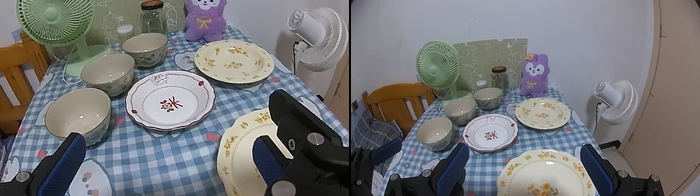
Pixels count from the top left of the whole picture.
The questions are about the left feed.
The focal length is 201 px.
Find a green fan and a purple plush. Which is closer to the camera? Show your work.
Green fan: at (56, 12), depth ≈ 39.7 cm
Purple plush: at (205, 10), depth ≈ 60.2 cm
Depths: 39.7 < 60.2
Answer: green fan
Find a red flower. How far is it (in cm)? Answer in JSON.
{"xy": [169, 101], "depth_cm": 42.1}
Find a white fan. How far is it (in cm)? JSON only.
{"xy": [318, 40], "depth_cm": 63.9}
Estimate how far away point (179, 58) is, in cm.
57.4
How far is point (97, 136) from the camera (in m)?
0.304
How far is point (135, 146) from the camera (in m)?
0.337
